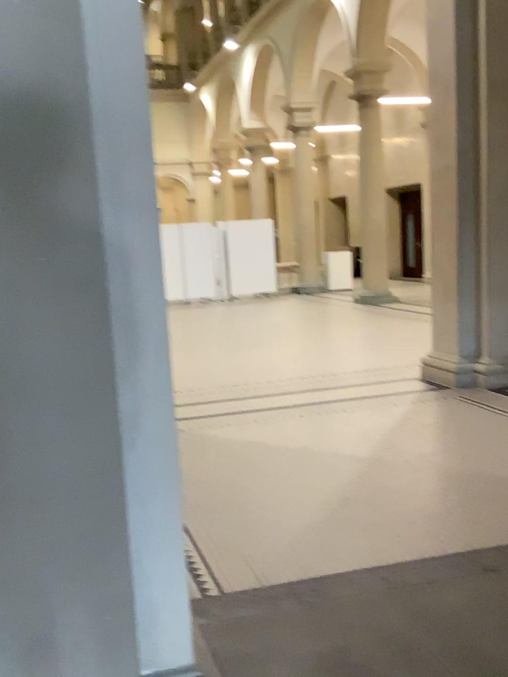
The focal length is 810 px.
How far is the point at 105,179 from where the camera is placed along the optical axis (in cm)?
218

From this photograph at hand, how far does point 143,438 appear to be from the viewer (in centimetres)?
232

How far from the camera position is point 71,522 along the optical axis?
213 centimetres

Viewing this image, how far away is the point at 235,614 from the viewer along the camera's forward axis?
3.32 m

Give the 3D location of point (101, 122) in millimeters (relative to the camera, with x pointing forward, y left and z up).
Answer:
(2145, 397, 564)

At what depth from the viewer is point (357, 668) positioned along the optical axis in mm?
2847

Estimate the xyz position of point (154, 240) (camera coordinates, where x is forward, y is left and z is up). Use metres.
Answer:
(2.27, 0.27, 0.27)

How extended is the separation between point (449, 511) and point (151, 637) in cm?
240

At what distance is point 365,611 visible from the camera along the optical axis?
10.7ft

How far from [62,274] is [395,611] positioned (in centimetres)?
204

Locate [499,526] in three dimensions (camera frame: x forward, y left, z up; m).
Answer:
(4.07, -1.24, -0.95)

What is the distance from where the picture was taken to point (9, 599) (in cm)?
211

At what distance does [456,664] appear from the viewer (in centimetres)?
283

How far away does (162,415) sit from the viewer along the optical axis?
93.9 inches

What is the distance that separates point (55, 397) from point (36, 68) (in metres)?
0.81
